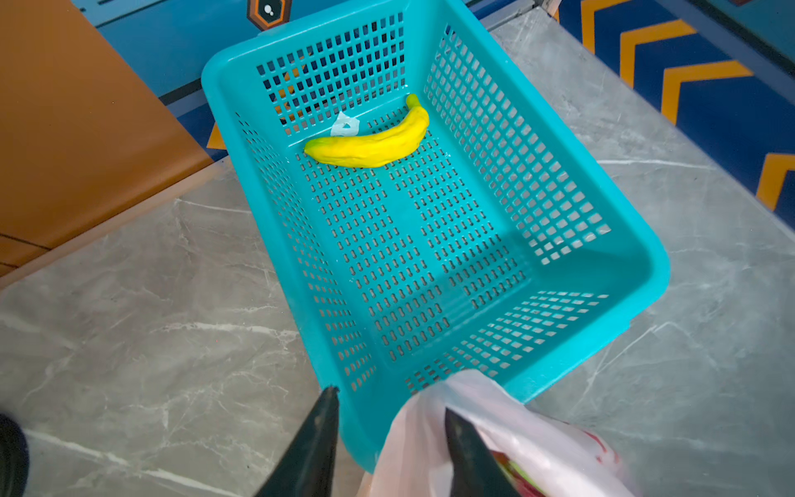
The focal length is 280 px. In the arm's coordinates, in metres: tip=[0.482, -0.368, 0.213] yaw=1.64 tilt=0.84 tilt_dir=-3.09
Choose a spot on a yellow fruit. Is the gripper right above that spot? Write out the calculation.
Yellow fruit: pixel (374, 150)
Spot straight below the gripper: (380, 376)
Gap right in the picture ≈ -0.009 m
Gap up in the picture ≈ 0.218 m
Picture right, in the arm's axes = (cos(yaw), sin(yaw)) = (cos(1.64), sin(1.64)) = (-0.069, 0.998)
Picture up, in the arm's axes = (-sin(yaw), cos(yaw)) = (-0.998, -0.069)
Move = gap right × picture right + gap up × picture up = -0.009 × (-0.069, 0.998) + 0.218 × (-0.998, -0.069) = (-0.217, -0.024) m
Target = tip + move = (0.482, -0.368) + (-0.217, -0.024) = (0.265, -0.392) m
Length of the move = √((-0.217)² + (-0.024)²) = 0.218 m
Lined up (within 0.02 m)? 0.218 ≥ 0.02, so no
